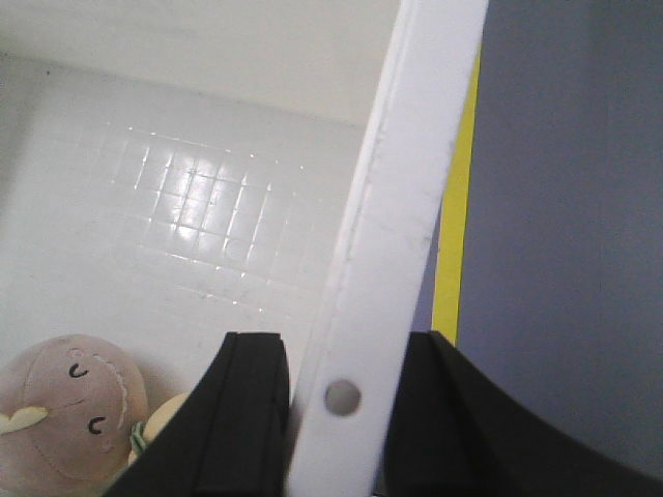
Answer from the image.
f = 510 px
Depth check: is the pink plush toy at (63, 413) in front of point (571, 337) from the camera's point of view? Return JSON.
Answer:
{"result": true}
What's the depth of point (263, 209) in this frame? In millimetres, please. Return JSON.
Answer:
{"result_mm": 333}
Which sits in front relative to the camera, point (363, 75) or point (333, 437)? Return JSON.
Answer:
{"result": "point (333, 437)"}
Need depth of point (369, 58) from the camera. In millimetres, please. Return JSON.
Answer:
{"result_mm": 249}
From where this photo was taken, how far away is point (113, 143)? In millimetres, please. Return JSON.
Answer:
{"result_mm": 360}
